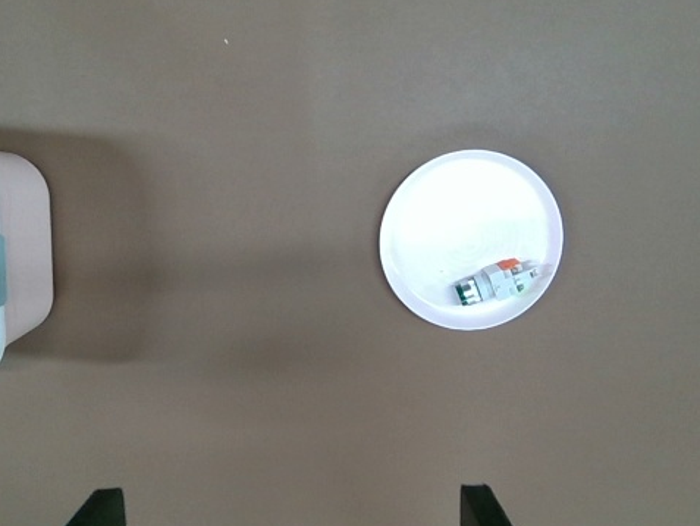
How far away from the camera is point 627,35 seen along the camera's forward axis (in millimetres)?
563

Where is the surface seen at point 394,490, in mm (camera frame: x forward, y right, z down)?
(651, 51, 265)

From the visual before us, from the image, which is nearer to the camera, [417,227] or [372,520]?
[417,227]

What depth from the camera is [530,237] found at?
0.593 m

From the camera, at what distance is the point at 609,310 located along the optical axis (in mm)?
607

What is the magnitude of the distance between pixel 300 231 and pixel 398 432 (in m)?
0.253

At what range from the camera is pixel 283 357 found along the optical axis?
0.631 meters

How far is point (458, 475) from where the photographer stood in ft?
2.115

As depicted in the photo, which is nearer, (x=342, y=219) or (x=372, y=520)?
(x=342, y=219)

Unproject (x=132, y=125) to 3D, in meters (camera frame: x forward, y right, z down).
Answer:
(0.597, -0.230, -0.145)

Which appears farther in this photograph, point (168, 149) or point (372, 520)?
point (372, 520)

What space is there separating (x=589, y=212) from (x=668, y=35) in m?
0.179

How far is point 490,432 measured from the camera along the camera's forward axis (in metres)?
0.634

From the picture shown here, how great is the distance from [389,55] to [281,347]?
1.072 ft

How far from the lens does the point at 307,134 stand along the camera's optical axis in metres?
0.591

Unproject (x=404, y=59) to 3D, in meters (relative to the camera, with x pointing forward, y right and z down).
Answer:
(0.575, 0.054, -0.201)

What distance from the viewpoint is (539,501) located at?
2.118ft

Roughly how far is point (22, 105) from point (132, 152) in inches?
5.05

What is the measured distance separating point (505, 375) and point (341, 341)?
0.604 ft

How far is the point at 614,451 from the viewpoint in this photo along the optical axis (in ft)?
2.073

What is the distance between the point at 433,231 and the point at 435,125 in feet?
0.350
